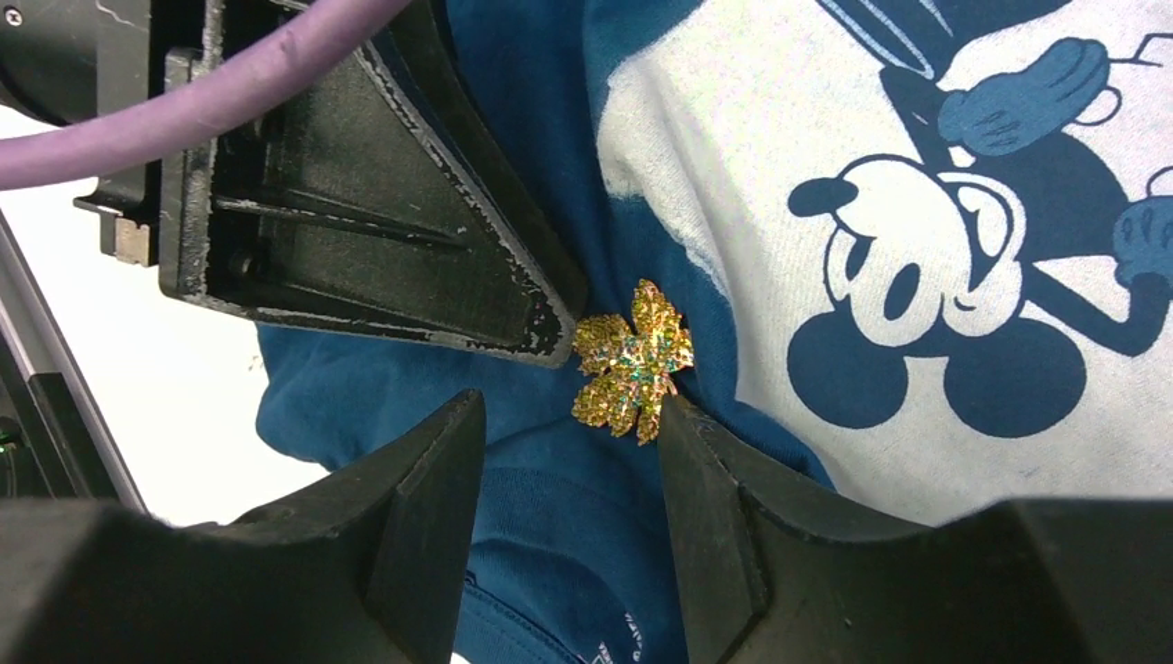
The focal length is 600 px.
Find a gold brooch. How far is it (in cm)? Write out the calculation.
Location: (635, 360)
Edge pixels: (595, 426), (661, 292)
Apparent size = sqrt((661 - 595)^2 + (426 - 292)^2) = 149 px
True size: about 4.2 cm
Distance = focal length * true size / apparent size = 600 * 4.2 / 149 = 16.9 cm
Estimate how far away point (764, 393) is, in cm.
15.3
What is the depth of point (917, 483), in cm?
13.8
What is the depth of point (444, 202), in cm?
13.0
